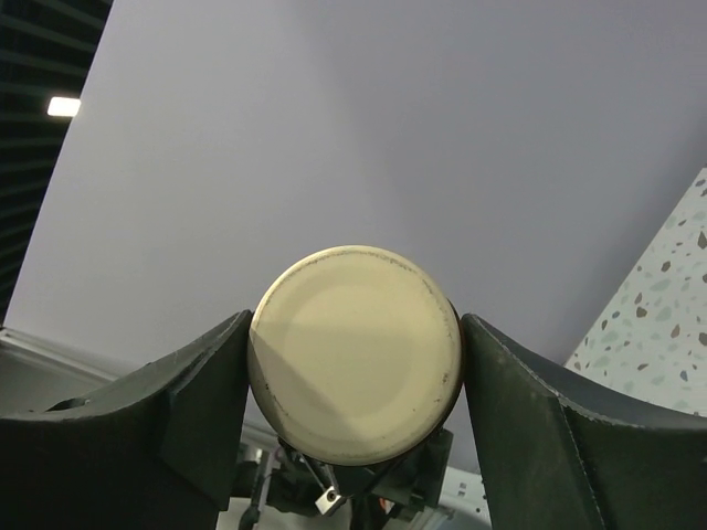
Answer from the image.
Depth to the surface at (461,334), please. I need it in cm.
about 13.3 cm
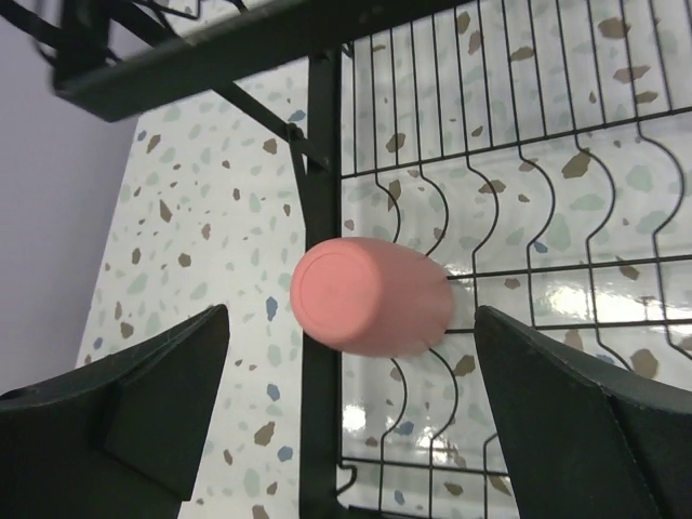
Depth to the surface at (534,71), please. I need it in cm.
about 31.9 cm
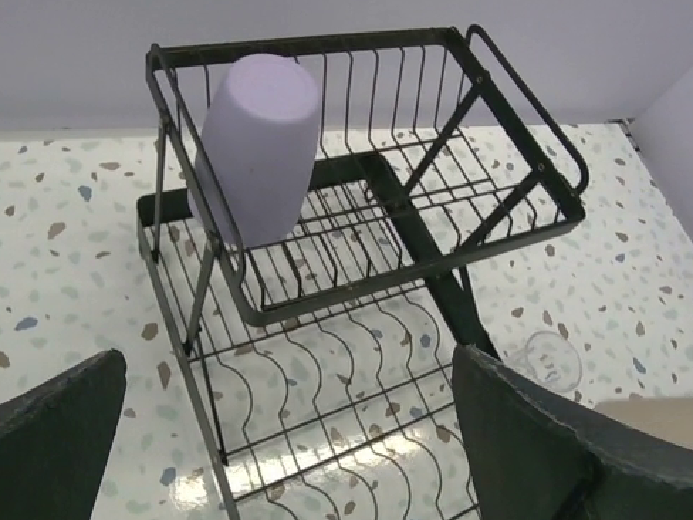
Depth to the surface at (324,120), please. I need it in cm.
about 70.7 cm
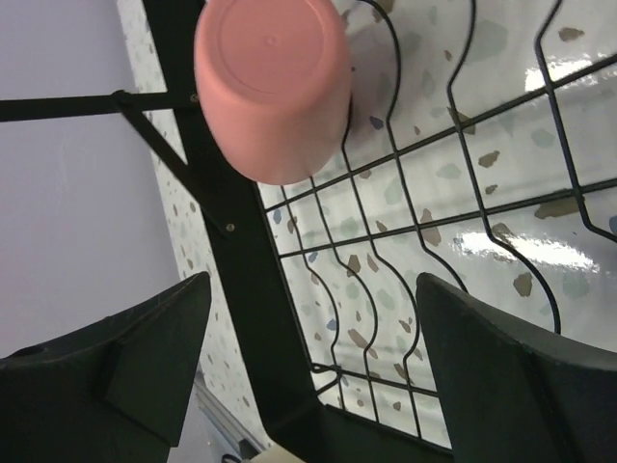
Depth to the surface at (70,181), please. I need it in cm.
about 55.2 cm
